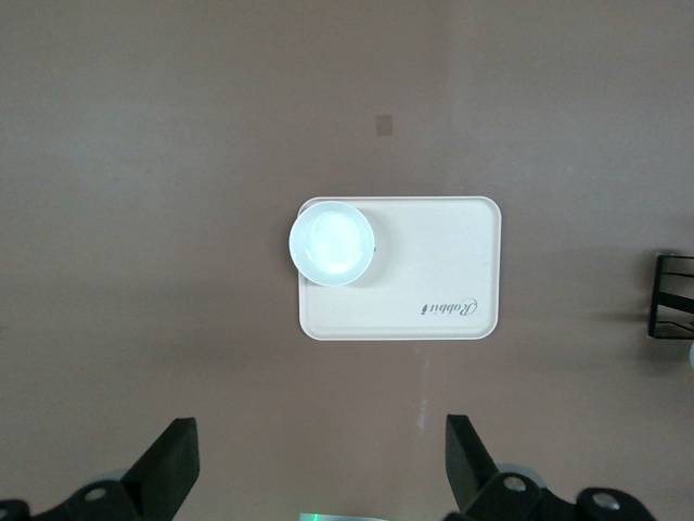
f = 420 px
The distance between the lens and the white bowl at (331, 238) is 0.624 metres.
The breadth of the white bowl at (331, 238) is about 0.121 metres.
